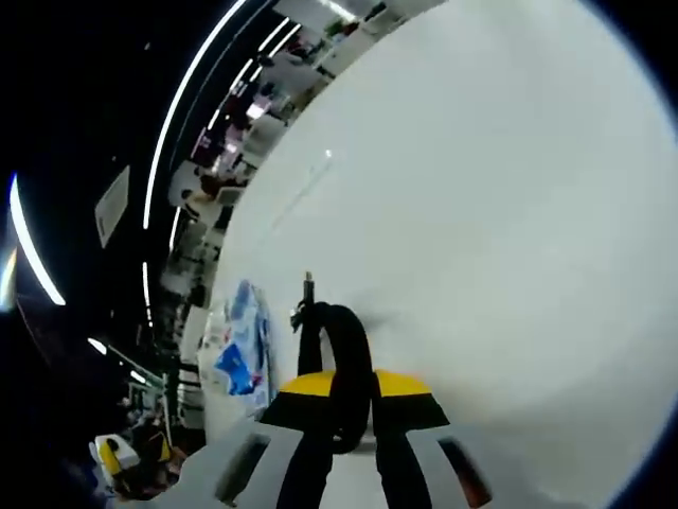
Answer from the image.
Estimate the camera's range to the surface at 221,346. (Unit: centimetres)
39.5 centimetres
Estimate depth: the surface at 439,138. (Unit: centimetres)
16.6 centimetres
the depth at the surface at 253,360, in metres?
0.234 metres
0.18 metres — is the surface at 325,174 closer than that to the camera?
Nope
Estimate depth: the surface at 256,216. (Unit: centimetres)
55.1 centimetres
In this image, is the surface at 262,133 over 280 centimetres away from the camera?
Nope
